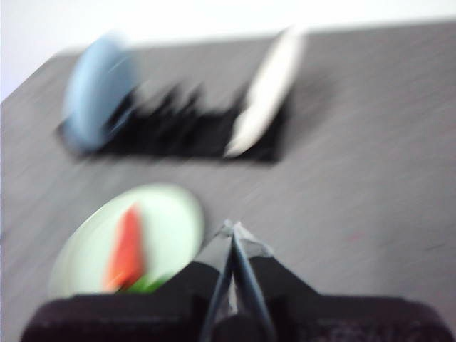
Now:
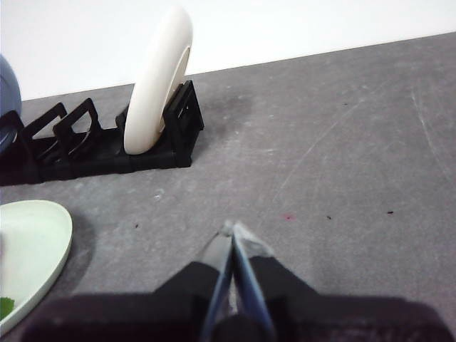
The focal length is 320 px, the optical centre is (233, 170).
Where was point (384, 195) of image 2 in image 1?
[447, 229]
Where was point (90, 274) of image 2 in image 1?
hidden
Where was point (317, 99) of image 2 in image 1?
[407, 96]
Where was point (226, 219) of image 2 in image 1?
[312, 224]
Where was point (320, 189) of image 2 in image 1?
[394, 211]
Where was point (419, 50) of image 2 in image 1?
out of view
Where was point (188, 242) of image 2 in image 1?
[283, 240]
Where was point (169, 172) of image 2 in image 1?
[264, 164]
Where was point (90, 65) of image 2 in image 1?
[182, 18]
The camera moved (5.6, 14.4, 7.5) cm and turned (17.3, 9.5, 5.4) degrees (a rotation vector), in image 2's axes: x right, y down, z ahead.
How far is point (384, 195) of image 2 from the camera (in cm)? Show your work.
Match in image 1: (447, 229)
Lens distortion: small
Corrected for the turn = (447, 229) rotated by (-17.3, -9.5, -5.4) degrees = (402, 308)
Shift in y = 308 - 195 = 113 px
Pixels from centre = 308 - 170 = 138 px
Depth = (focal length × move down - pixels from centre × move ahead) / shift = (320 × 14.4 - 138 × 7.5) / 113 = (4608 - 1035) / 113 = 3573 / 113 = 31.6 cm
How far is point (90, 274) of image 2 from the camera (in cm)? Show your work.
Match in image 1: hidden, so can't triangulate
Depth by eye ≈ 29.9 cm
